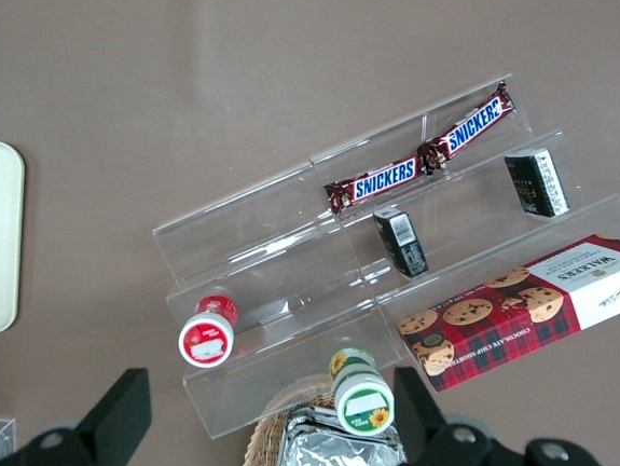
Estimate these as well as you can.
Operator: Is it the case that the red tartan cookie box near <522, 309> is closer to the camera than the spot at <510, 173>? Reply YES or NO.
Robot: YES
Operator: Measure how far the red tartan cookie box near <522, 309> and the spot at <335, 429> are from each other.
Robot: 267 mm
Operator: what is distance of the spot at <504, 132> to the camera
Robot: 577 mm
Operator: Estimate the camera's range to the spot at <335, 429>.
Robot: 518 mm
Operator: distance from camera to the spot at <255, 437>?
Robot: 548 mm
